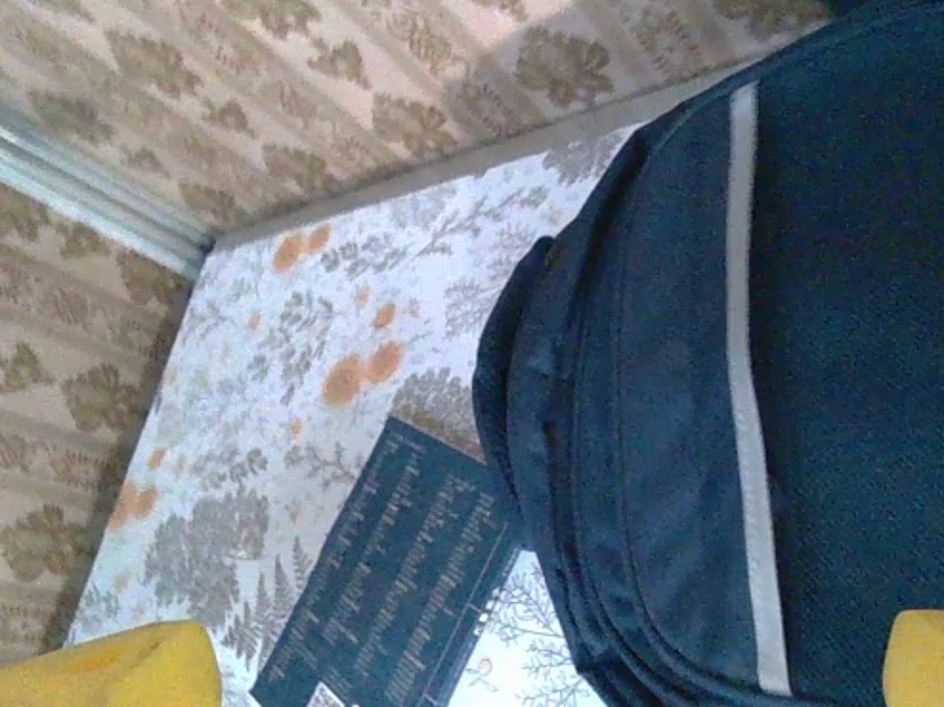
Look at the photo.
### Is the closest approach of the TCP's axis to the navy bag at 807,390 within 2 in?
1. Yes
2. No
2. No

### How far off is the navy bag at 807,390 from whoever took this picture?
1. 3.8 in
2. 9.6 in
3. 6.1 in
2. 9.6 in

